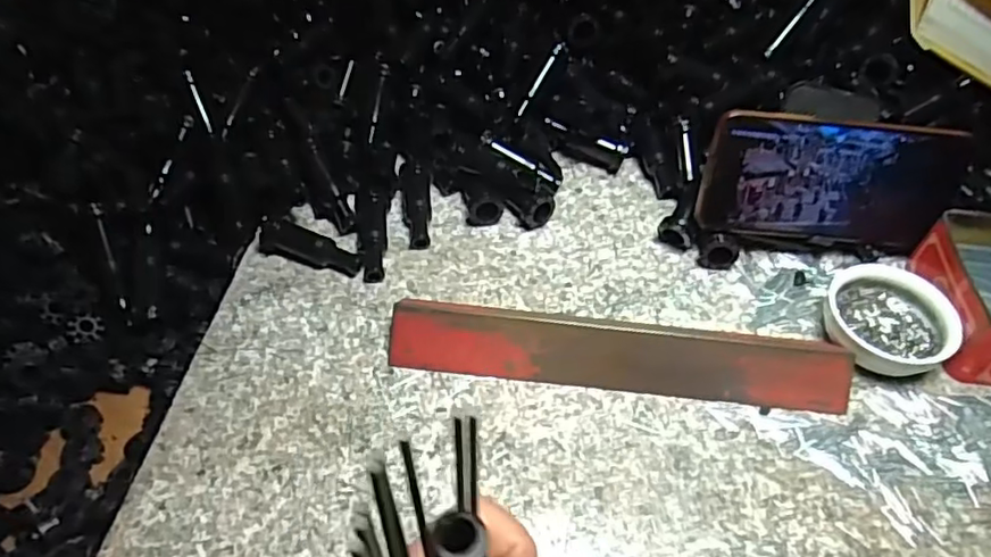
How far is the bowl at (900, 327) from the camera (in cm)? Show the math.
Edge pixels: (823, 321), (962, 321)
Real size parallel to the image plane: about 8.3 cm
Size in the image = 962 - 823 = 139 px
Focal length: about 690 px
Distance from the camera = focal length * real size / size in the image = 690 * 8.3 / 139 = 41.2 cm
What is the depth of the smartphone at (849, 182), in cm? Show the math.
Edge pixels: (703, 166), (956, 193)
Real size parallel to the image plane: about 16.4 cm
Size in the image = sqrt((956 - 703)^2 + (193 - 166)^2) = 254 px
Distance from the camera = focal length * real size / size in the image = 690 * 16.4 / 254 = 44.6 cm
